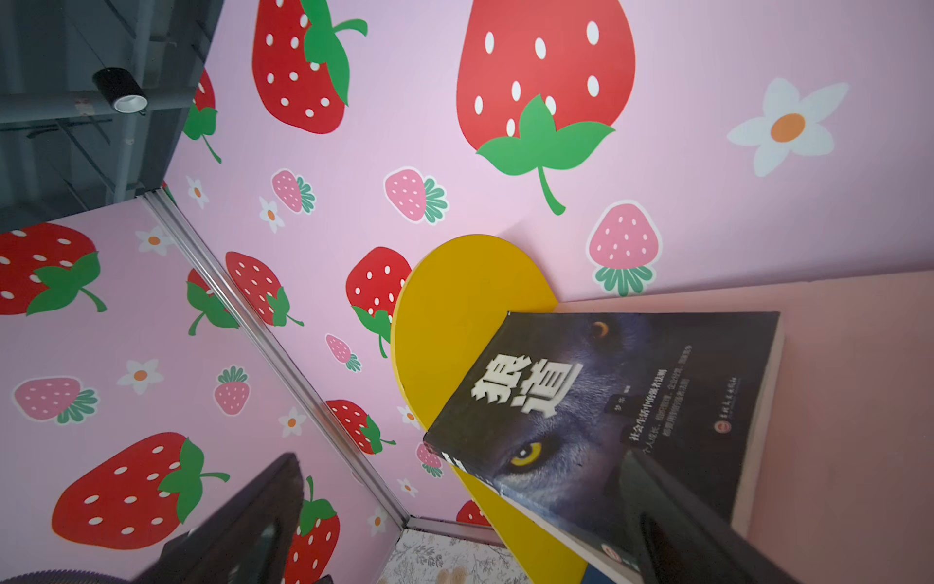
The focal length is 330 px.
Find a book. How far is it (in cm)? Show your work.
Pixel: (579, 388)
Opposite edges: (430, 448), (763, 447)
Size in pixels = sqrt((763 - 430)**2 + (448 - 447)**2) = 333 px
Real size ~ 20.2 cm
Depth = focal length * real size / size in pixels = 330 * 20.2 / 333 = 20.0 cm
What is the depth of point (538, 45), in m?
0.295
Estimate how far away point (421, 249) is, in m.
0.470
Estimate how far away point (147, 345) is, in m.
0.647
